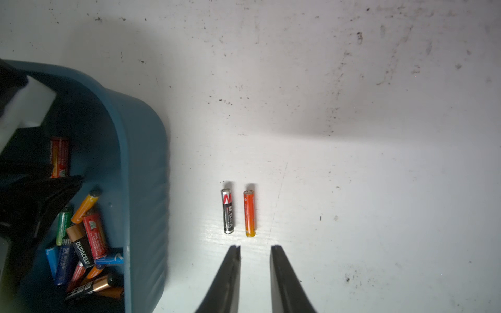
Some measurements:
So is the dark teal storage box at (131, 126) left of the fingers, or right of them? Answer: left
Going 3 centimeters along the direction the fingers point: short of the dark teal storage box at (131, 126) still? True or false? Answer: true
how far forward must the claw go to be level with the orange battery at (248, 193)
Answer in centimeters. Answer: about 7.3 centimeters
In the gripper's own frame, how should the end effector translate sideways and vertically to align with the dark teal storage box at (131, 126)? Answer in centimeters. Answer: left 8.6 centimeters, up 4.9 centimeters
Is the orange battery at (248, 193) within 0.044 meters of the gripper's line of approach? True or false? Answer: true
